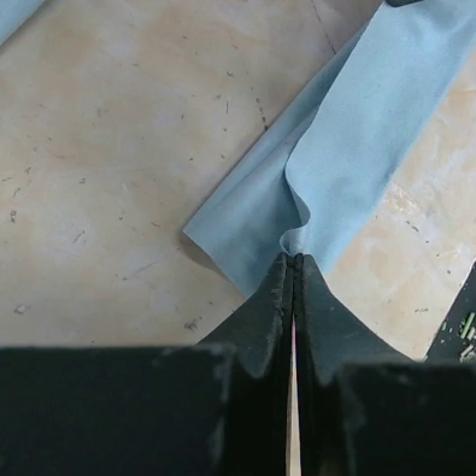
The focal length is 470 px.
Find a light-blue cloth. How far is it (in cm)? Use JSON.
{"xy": [304, 191], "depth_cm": 16.1}
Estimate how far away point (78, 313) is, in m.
0.147
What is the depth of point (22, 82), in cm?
14.3
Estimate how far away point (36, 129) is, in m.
0.144
